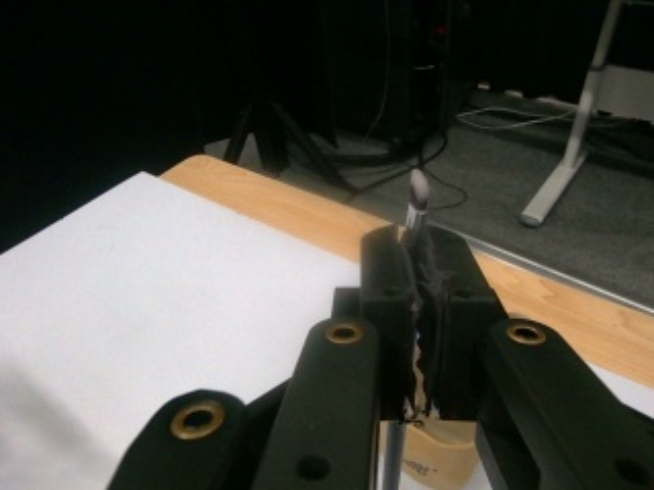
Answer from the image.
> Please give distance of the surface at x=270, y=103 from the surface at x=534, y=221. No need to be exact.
Around 1.0 m.
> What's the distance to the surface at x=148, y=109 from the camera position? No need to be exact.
Around 1.3 m.
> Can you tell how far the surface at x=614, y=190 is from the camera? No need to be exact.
Around 1.5 m.
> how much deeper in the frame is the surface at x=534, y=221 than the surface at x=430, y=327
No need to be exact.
Around 1.3 m.
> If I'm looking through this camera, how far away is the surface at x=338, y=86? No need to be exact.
Around 1.6 m.
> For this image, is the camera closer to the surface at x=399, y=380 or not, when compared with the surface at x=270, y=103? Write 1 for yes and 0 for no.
1
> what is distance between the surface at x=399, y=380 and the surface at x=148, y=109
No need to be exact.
Around 1.4 m.
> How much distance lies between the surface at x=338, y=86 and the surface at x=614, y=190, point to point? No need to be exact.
Around 1.0 m.
